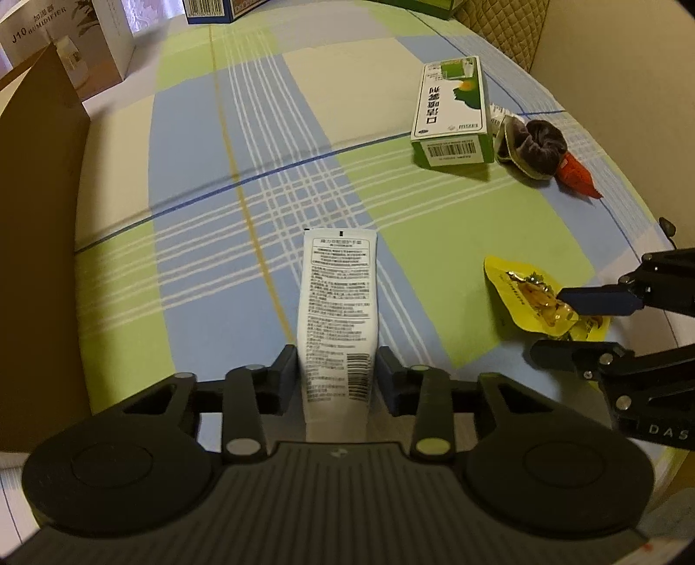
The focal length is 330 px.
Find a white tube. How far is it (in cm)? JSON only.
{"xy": [339, 304], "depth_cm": 16.5}
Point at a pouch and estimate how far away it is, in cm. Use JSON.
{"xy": [516, 283], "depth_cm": 16.6}
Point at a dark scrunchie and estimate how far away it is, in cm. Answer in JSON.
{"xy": [539, 141], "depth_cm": 21.6}
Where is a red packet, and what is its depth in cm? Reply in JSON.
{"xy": [577, 175], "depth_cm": 20.4}
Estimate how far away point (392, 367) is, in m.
0.12
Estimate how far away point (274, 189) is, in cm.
21.3
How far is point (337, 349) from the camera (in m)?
0.15
